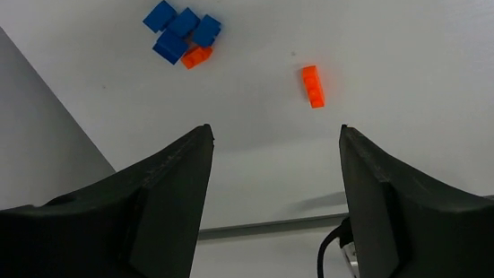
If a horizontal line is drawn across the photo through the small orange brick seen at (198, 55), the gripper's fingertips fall below it.
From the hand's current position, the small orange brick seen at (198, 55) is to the left.
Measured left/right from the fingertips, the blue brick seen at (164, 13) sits 6.1 centimetres left.
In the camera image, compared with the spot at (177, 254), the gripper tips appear higher.
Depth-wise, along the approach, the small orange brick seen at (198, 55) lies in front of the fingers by 6.1 centimetres.
